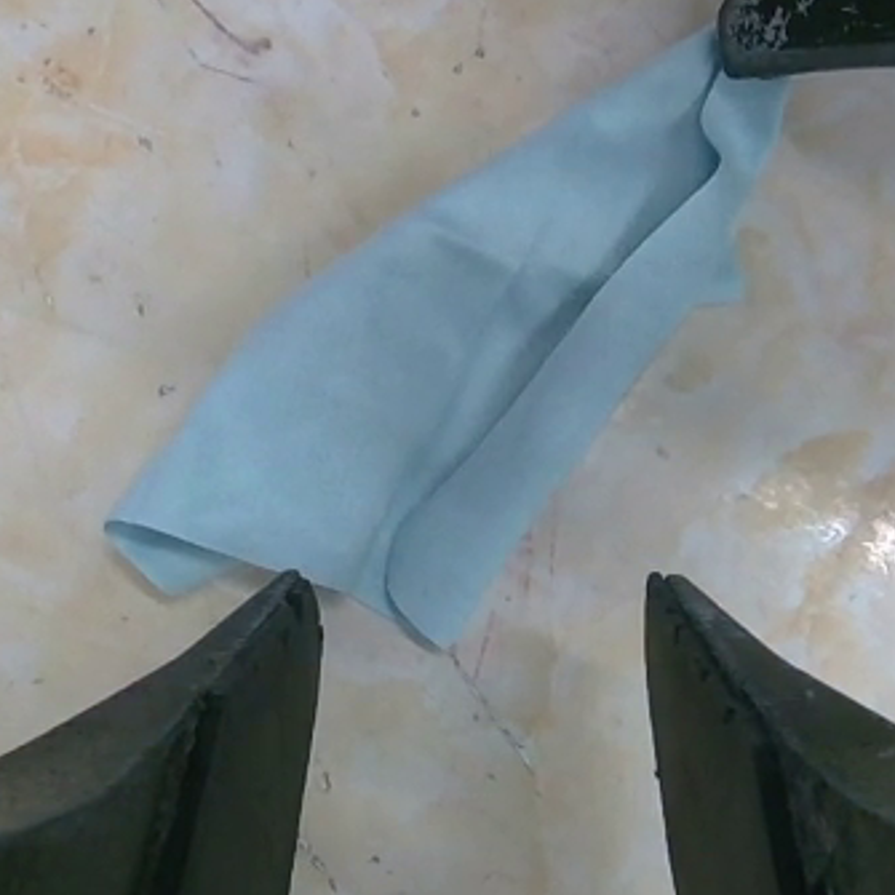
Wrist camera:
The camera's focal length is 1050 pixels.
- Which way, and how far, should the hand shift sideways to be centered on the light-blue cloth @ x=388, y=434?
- left: 17 mm
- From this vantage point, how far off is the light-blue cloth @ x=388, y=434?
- 190 mm
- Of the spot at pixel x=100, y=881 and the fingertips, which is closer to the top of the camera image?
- the fingertips
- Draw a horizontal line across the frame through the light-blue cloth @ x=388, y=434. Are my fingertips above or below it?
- below
